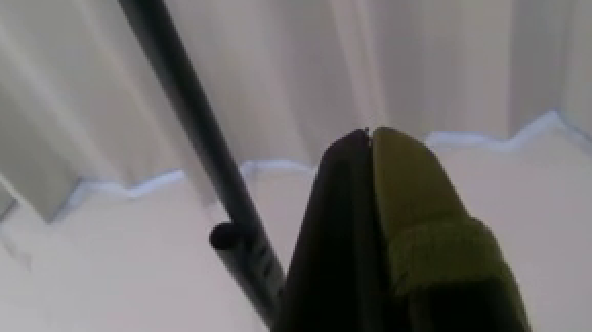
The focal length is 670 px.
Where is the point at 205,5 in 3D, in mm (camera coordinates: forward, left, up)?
(1120, 149, 271)

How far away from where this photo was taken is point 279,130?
1380 millimetres

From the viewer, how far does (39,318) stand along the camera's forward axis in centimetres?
135.8

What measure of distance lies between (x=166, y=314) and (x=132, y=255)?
0.169 metres

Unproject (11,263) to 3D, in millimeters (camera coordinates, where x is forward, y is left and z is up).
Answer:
(1451, 617, -212)

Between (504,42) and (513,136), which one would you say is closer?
(504,42)

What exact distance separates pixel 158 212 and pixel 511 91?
0.778 meters

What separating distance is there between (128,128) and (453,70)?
2.165 ft

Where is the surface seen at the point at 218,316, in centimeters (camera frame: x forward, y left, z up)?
(128.4, 14.8, -29.3)

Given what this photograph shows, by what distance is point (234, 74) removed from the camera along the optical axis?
125.4 cm

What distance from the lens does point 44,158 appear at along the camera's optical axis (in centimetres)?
141.5

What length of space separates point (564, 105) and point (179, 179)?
0.841 metres

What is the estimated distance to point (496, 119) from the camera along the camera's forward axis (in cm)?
134.7

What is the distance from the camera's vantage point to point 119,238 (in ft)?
4.700

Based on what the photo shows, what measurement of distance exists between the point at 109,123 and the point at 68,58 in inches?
7.48

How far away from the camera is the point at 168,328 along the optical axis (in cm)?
128.8

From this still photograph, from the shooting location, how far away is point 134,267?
1386 mm

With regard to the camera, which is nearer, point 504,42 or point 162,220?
point 504,42

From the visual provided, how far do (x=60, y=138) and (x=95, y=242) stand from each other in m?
0.236

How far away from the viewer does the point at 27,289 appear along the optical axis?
1.406m

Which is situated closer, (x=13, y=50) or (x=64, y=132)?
(x=13, y=50)
